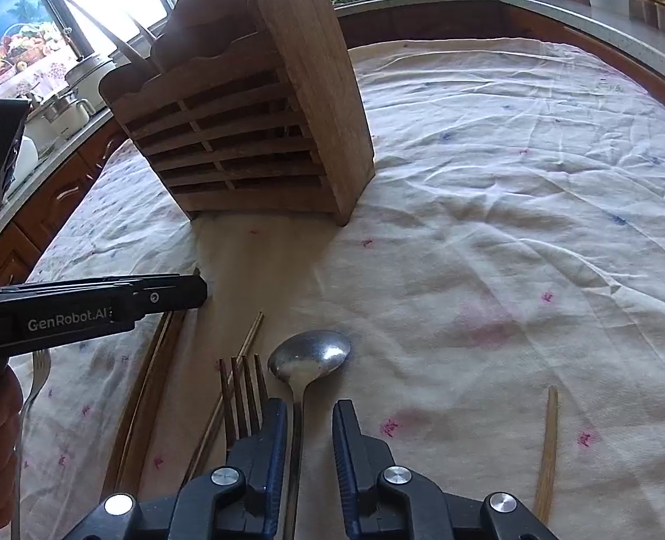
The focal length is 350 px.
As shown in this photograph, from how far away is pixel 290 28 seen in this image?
133 mm

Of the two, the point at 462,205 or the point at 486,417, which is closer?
the point at 486,417

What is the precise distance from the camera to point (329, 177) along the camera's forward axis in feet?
0.60

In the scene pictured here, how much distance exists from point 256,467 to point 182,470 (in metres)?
0.08

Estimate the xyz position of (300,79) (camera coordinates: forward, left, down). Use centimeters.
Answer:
(14.8, 1.3, -9.0)

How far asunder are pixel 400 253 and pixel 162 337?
13.9cm

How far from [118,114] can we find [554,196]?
0.28 metres

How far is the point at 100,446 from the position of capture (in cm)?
14.1

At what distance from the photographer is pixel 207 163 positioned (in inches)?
8.33

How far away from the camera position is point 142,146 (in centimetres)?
21.5

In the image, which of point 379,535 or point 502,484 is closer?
point 379,535

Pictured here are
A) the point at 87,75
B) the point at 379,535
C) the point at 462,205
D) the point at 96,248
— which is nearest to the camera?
the point at 379,535

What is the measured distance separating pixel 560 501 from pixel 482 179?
0.578 ft

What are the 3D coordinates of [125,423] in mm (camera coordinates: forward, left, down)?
(147, 108, 78)

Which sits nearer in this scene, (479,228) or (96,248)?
(479,228)

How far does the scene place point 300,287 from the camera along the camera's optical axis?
17.8cm

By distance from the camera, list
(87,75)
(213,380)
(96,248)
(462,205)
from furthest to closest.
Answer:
(87,75), (96,248), (462,205), (213,380)

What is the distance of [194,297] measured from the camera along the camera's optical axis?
0.602 ft

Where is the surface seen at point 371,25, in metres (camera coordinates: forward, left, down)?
(0.922, -0.139, -0.787)

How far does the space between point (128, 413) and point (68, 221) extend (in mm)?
422

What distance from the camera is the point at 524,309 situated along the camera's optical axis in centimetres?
13.4

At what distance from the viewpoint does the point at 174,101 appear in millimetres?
173

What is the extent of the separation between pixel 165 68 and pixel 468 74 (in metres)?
0.31
